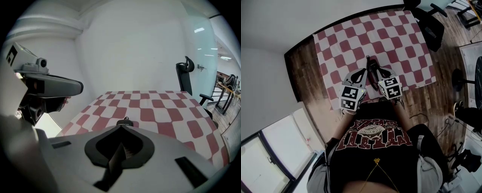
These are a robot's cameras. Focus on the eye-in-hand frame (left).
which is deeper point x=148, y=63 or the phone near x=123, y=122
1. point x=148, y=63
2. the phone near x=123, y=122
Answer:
1
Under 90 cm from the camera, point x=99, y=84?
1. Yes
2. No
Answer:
2
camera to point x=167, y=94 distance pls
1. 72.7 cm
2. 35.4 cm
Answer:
2
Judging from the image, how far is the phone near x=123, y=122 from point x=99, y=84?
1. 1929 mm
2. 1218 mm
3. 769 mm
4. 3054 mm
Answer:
2
